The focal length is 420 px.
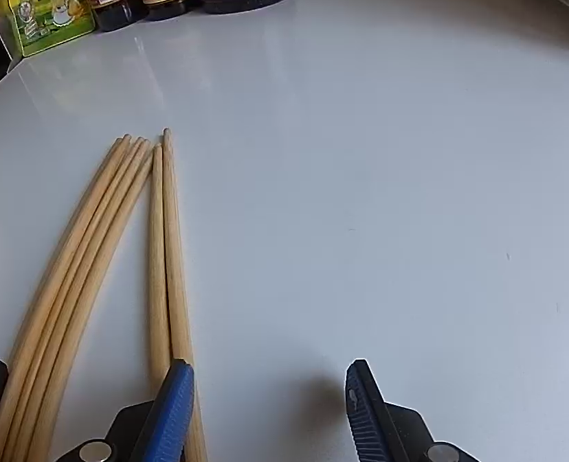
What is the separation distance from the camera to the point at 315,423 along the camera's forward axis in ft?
0.391

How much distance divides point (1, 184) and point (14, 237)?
0.074 meters

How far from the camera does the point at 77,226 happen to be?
0.187 m

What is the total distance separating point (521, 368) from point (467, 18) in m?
0.324

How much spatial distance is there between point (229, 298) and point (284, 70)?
0.182m

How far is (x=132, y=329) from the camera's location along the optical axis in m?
0.152

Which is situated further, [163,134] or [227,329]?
[163,134]

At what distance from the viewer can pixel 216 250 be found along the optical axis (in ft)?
0.568

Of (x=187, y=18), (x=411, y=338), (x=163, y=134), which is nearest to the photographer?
(x=411, y=338)

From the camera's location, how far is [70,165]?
0.793 feet

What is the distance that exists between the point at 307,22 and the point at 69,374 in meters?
0.324

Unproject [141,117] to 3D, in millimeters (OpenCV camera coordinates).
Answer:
(-94, -77, 264)

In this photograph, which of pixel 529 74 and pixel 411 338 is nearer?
pixel 411 338

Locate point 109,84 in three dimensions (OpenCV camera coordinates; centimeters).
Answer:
(-14.4, -12.6, 31.9)

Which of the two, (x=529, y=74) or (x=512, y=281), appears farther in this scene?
(x=529, y=74)

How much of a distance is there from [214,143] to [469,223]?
137 millimetres

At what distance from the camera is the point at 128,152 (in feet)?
0.745

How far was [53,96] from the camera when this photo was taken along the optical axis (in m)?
0.334

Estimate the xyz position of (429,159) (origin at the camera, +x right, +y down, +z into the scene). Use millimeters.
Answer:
(69, -35, 193)

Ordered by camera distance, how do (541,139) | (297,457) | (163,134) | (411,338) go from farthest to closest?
(163,134), (541,139), (411,338), (297,457)

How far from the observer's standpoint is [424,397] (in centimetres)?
11.9

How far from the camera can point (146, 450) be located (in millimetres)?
74

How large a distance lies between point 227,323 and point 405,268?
0.224ft
